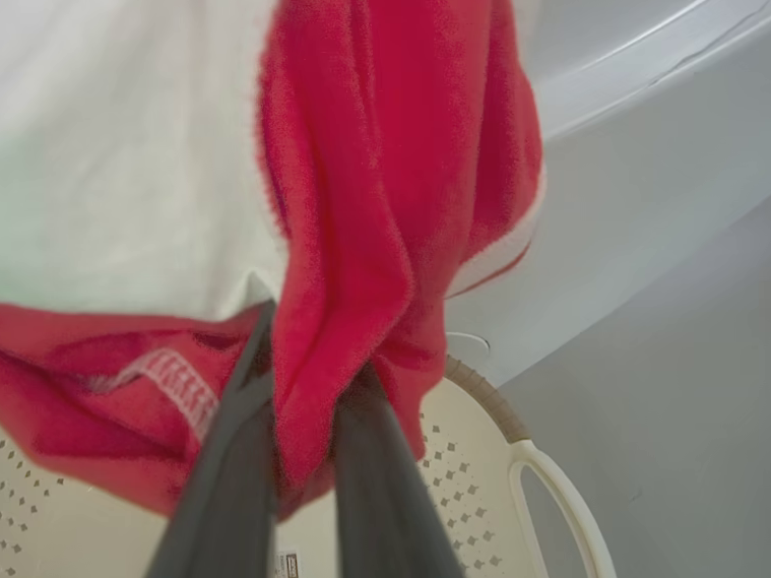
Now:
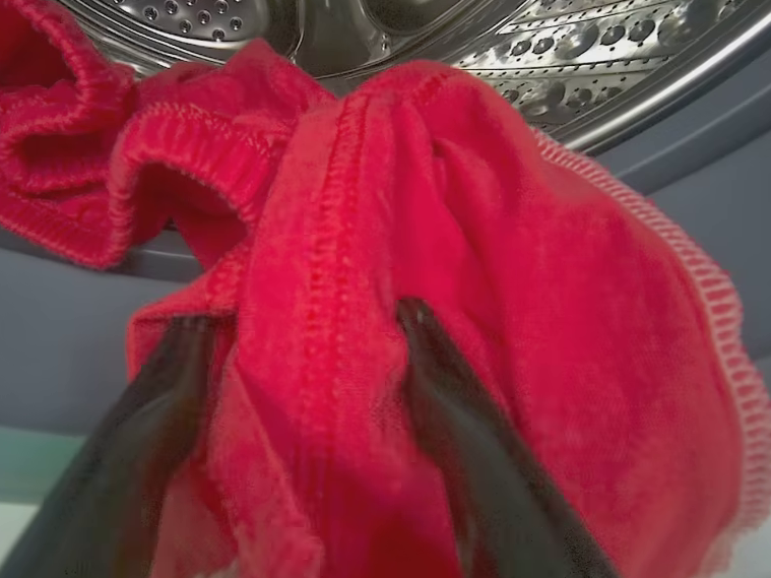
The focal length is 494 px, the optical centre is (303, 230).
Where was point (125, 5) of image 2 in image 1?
out of view
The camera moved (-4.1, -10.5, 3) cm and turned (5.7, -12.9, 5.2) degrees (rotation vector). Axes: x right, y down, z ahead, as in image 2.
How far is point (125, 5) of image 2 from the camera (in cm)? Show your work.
In image 1: out of view, so can't triangulate
Depth by eye ≈ 36.9 cm
